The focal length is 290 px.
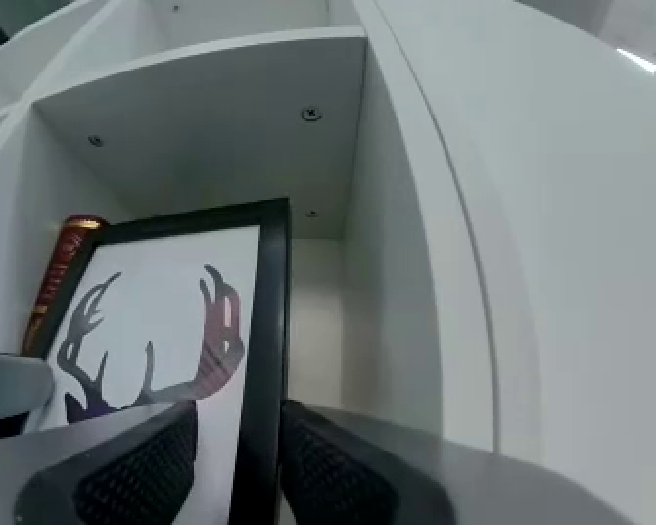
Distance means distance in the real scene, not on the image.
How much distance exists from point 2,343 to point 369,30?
1.098ft

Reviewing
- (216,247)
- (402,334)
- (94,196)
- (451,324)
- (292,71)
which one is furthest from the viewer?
(94,196)

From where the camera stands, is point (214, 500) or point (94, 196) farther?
point (94, 196)

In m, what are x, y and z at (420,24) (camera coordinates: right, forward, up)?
(0.235, 0.565, 0.511)

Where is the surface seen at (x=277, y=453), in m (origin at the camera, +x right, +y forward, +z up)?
(-0.016, 0.102, -0.073)

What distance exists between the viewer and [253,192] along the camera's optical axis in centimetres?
28.4

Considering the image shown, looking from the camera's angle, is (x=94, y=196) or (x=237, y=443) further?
(x=94, y=196)

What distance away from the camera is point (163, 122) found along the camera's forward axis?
0.191m

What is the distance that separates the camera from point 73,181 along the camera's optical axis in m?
0.201

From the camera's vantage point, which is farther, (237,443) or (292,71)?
(292,71)

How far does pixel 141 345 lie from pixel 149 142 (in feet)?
0.590

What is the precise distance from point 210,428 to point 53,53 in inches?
26.60

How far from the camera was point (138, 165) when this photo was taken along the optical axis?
22.8 centimetres

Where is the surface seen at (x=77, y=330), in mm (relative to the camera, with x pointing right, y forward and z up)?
(-132, 119, -39)

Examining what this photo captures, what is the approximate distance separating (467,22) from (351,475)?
0.857 meters

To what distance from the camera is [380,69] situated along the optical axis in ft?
0.455

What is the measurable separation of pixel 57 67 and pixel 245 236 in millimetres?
258

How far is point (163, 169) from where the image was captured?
23.8 cm

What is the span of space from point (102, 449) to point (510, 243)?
13.5 cm

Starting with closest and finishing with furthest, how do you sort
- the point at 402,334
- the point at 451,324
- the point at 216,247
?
1. the point at 451,324
2. the point at 402,334
3. the point at 216,247

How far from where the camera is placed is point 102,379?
0.111 meters

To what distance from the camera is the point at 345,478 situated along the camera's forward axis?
0.233ft

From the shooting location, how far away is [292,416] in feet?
0.327
